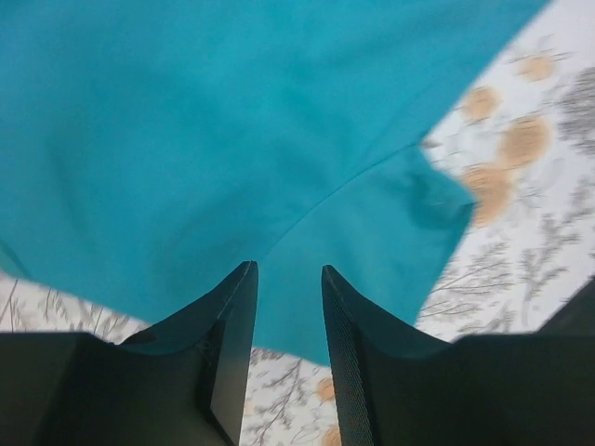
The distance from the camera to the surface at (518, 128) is 21.9 cm.
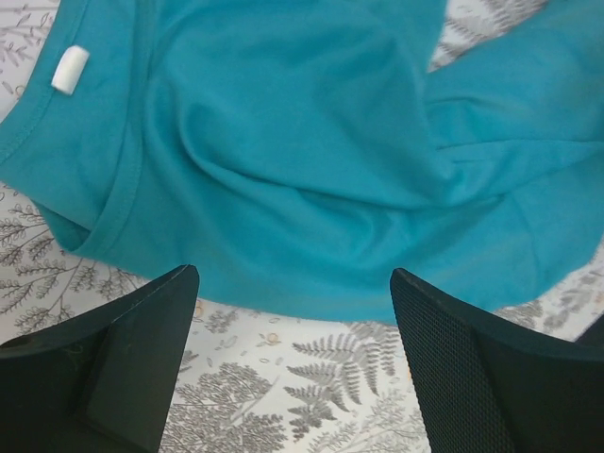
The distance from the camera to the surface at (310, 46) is 23.6 cm.
